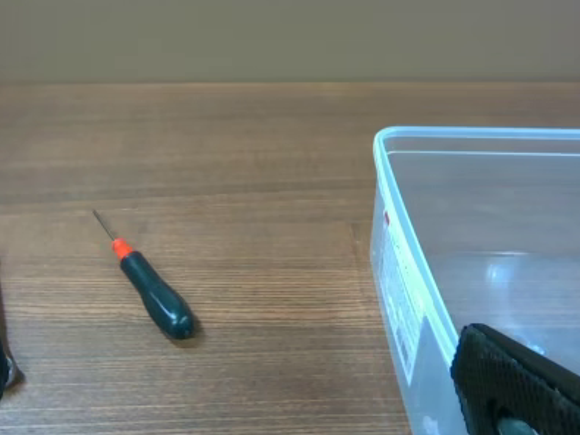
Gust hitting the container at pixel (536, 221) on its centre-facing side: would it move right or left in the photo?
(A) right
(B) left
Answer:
A
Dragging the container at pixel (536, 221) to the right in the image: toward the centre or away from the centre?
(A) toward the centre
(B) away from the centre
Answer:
B
